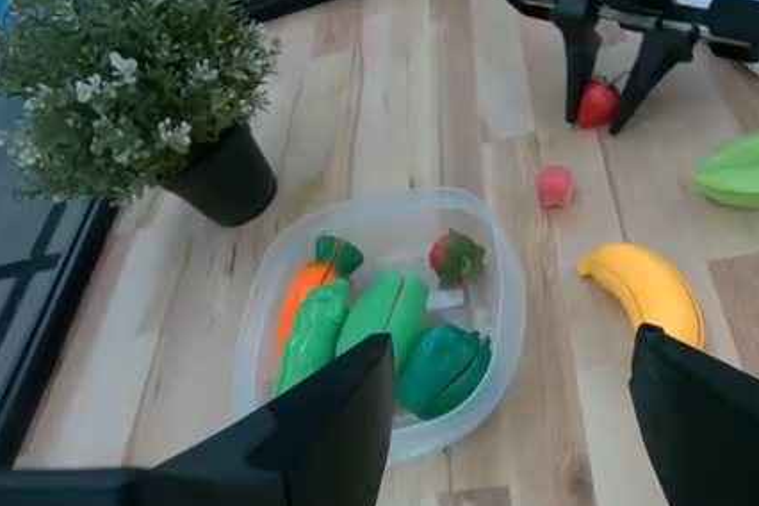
<question>Given a 16 millimetres finger opening, is the small strawberry at (457,257) narrow enough? Answer yes or no.</question>
<answer>No.</answer>
<question>If the small strawberry at (457,257) had to go to where the orange carrot at (301,291) is, what would the move be in the camera's left/right, up/down and forward/back directions? I need it in mm. Roughly is fine.</question>
<answer>98 millimetres left; 21 millimetres down; 6 millimetres forward.</answer>
